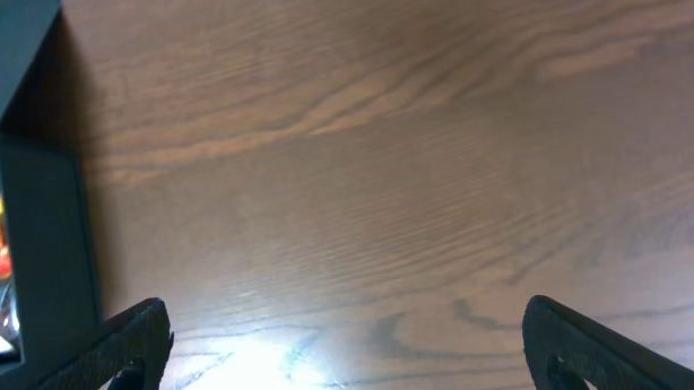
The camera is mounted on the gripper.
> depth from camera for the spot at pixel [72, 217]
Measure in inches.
13.1 in
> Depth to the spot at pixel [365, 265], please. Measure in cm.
33.7 cm
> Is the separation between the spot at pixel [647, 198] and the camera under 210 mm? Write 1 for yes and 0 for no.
0
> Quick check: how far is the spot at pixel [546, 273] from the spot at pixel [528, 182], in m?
0.083 m
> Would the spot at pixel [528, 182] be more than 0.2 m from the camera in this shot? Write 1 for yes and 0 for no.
1
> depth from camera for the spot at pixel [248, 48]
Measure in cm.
36.2 cm
